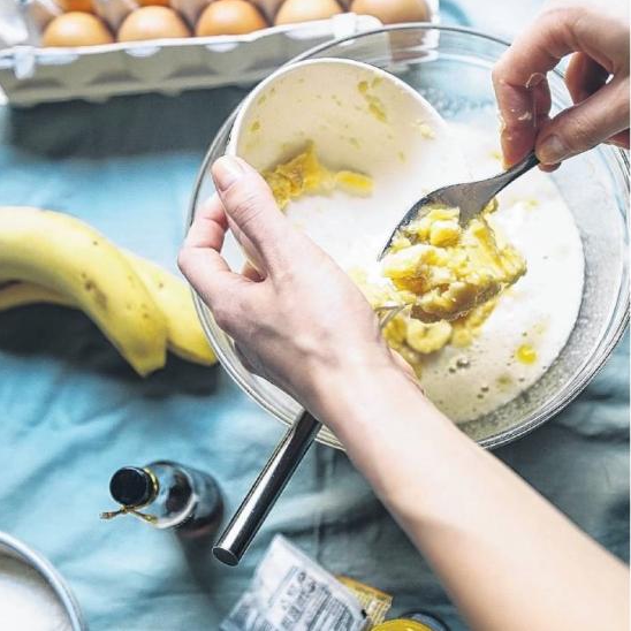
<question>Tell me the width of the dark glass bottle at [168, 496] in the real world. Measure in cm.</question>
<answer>3.7</answer>
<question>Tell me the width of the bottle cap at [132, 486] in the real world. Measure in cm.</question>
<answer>2.5</answer>
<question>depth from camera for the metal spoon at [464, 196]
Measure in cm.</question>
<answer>71.0</answer>
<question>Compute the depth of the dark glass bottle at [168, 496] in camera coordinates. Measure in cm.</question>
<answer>78.1</answer>
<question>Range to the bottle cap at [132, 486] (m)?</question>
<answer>0.749</answer>
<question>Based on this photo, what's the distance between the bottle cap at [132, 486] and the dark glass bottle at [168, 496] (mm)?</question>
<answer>38</answer>
